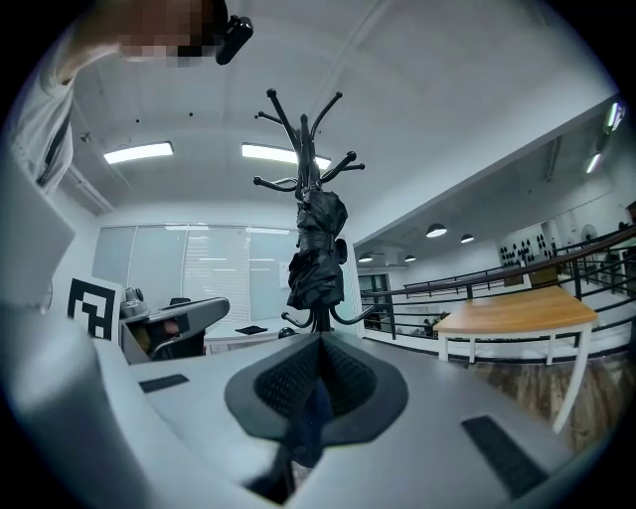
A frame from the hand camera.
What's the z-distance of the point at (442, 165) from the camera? 157.9 centimeters
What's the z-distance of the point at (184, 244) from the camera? 213.8 centimeters
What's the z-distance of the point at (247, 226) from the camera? 269.1 centimeters
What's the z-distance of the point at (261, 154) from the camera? 170.4 centimeters
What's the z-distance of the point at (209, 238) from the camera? 235.8 centimeters
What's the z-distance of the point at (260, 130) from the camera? 192.3 centimeters
